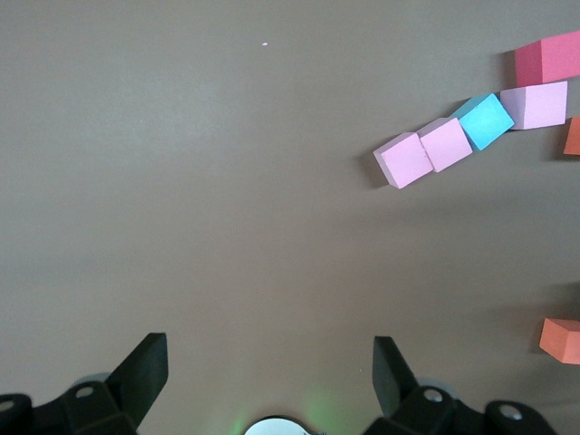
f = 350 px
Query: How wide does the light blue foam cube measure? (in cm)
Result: The real-world width of the light blue foam cube is close to 6.4 cm.
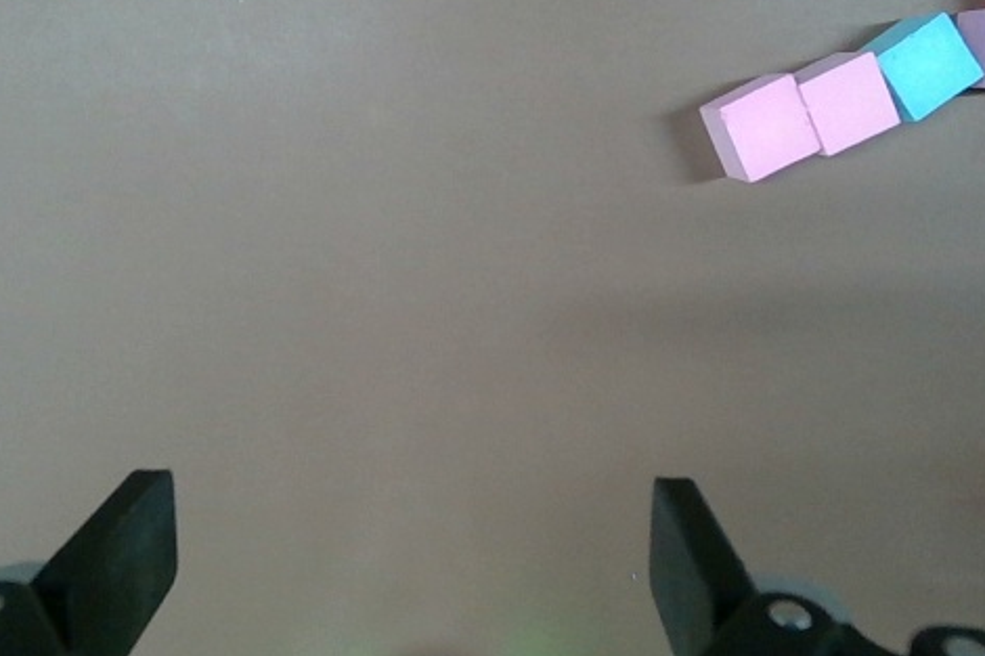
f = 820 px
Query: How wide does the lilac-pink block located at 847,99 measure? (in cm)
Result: The real-world width of the lilac-pink block located at 847,99 is close to 6.1 cm.
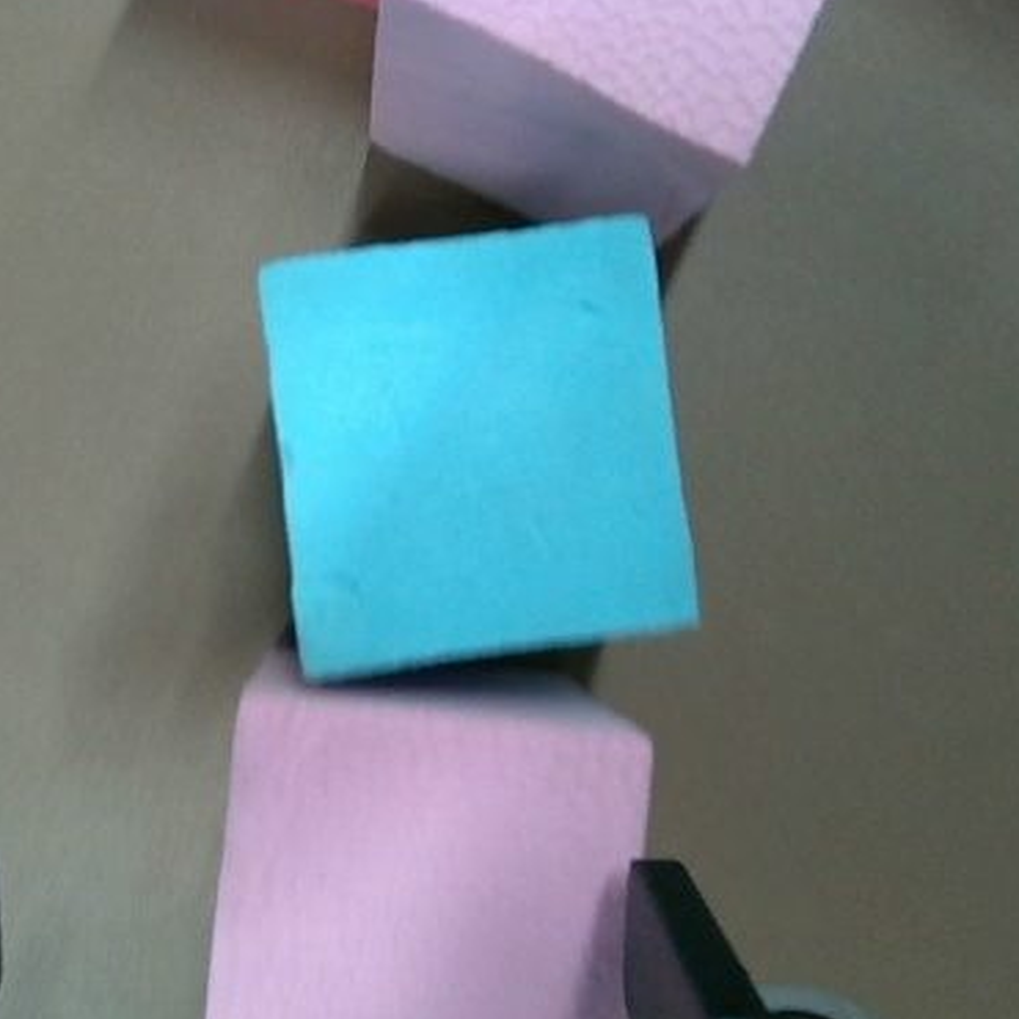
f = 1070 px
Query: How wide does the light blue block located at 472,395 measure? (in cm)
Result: The real-world width of the light blue block located at 472,395 is close to 5.7 cm.
